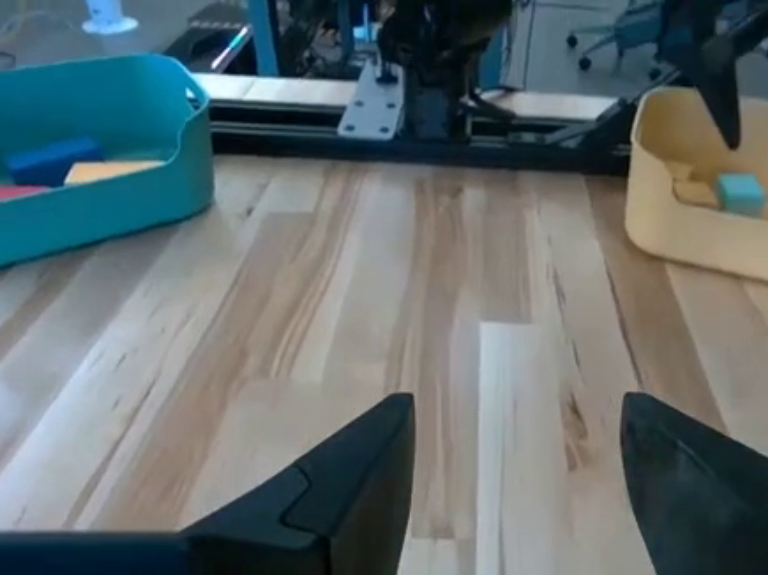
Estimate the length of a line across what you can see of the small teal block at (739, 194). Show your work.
True size ≈ 3.5 cm
Endpoints: (717, 194), (765, 194)
Apparent size = 765 − 717 = 48 px
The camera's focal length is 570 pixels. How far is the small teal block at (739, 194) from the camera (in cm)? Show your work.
Depth = focal length × true size / apparent size = 570 × 3.5 / 48 = 41.6 cm
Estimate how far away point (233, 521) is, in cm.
6.0
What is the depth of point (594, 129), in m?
0.488
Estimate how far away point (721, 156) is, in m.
0.465
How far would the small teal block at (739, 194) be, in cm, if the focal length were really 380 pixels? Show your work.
Depth = focal length × true size / apparent size = 380 × 3.5 / 48 = 27.7 cm
